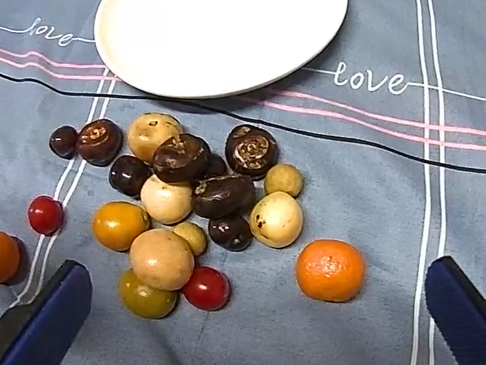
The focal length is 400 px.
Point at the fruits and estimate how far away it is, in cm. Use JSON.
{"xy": [194, 204], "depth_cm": 27.4}
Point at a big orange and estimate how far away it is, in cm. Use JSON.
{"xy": [330, 269], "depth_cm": 24.1}
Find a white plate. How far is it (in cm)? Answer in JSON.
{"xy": [223, 18], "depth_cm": 40.1}
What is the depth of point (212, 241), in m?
0.29
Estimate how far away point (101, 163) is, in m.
0.33
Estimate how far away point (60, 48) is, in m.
0.41
